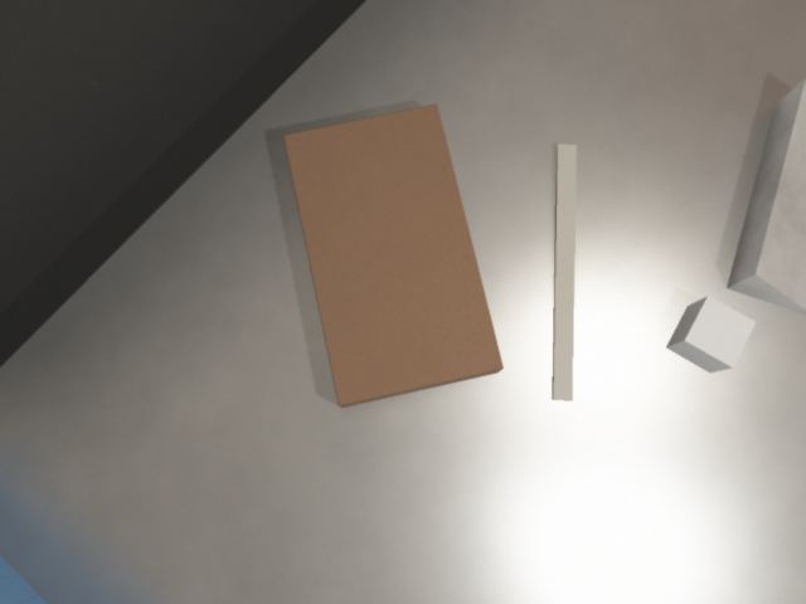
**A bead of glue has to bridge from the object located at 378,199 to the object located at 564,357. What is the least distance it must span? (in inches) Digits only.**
1.5

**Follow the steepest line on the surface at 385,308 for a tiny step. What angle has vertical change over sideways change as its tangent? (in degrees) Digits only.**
0

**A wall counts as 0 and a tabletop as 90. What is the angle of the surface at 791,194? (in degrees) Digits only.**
58

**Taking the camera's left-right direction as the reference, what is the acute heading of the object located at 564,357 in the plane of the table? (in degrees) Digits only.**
87

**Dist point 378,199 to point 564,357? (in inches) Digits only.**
6.9

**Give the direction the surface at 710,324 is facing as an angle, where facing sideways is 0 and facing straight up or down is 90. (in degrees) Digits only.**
90

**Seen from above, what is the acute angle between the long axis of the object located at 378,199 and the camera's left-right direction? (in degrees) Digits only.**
77

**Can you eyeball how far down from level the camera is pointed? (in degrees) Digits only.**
79

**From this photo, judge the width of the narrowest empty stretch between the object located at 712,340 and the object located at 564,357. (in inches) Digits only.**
2.7

